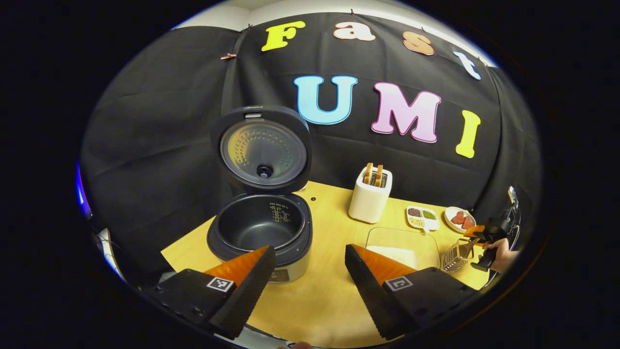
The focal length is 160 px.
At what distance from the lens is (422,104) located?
53.1cm

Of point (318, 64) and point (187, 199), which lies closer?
point (318, 64)

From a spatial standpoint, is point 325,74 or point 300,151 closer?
point 300,151

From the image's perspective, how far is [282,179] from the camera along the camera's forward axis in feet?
1.267

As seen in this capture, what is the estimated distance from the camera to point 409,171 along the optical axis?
2.272ft

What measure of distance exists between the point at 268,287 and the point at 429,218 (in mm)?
650

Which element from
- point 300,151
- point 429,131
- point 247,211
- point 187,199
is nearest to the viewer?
point 300,151

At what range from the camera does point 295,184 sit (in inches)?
15.40

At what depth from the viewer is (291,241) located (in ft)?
0.855

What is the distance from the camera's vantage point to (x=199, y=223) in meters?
0.798

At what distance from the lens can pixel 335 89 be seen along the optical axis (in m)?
0.643

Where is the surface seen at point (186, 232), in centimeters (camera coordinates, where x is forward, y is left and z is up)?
(69.4, 81.0, -40.9)

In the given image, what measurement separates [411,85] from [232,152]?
2.745 feet

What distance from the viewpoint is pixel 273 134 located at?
0.296m

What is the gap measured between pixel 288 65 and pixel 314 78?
195 millimetres

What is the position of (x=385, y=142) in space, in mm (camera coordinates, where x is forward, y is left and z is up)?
(680, -365, 196)

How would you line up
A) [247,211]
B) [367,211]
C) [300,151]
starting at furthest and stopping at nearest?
[367,211], [247,211], [300,151]

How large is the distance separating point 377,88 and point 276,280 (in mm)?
894

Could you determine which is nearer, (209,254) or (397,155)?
(209,254)

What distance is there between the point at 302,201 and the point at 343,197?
13.23 inches

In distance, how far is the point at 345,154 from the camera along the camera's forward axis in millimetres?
771

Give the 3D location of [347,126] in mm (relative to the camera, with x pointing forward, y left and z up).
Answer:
(710, -180, 283)

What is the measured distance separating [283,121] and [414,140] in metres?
0.679
